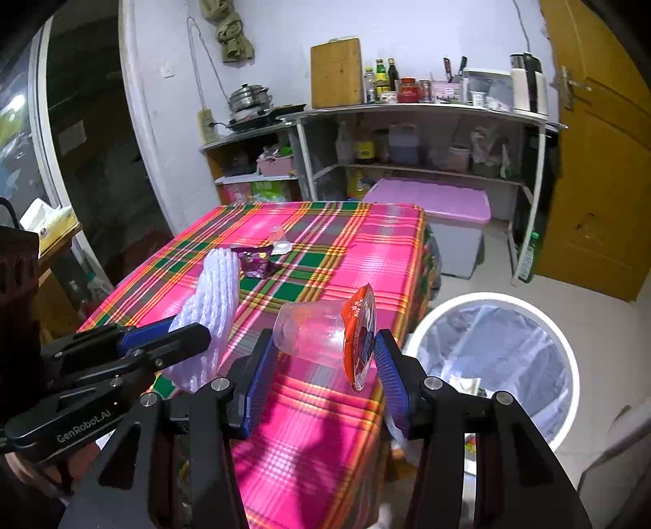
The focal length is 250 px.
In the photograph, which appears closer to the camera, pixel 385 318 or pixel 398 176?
pixel 385 318

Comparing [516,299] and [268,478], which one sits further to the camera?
[516,299]

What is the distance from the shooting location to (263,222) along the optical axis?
1.779ft

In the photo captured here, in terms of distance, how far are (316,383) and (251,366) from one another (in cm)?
15.3

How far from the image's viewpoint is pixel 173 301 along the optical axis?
36.8 cm

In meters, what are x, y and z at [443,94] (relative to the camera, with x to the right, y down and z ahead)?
(0.558, -0.836, 0.846)

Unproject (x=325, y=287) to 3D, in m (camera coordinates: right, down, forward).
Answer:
(0.002, 0.019, 0.333)

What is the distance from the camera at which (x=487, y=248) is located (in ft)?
3.701

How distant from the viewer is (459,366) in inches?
13.72

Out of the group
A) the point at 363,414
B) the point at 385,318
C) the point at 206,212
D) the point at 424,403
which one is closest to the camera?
the point at 424,403

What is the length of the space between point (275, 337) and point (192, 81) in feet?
5.631

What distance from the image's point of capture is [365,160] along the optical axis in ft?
4.037

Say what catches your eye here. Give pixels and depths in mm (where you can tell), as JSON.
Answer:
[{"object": "purple wrapper", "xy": [254, 263], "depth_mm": 356}, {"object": "clear plastic cup", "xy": [309, 330]}, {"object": "table", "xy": [326, 427], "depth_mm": 186}, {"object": "bin", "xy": [570, 366]}, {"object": "small clear cup", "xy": [279, 240]}]

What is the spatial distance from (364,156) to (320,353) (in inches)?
51.40

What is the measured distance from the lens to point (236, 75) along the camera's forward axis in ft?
4.215

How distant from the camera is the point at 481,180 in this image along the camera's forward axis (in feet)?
3.409

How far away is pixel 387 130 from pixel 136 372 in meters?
1.343

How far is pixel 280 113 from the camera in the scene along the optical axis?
1.054 metres
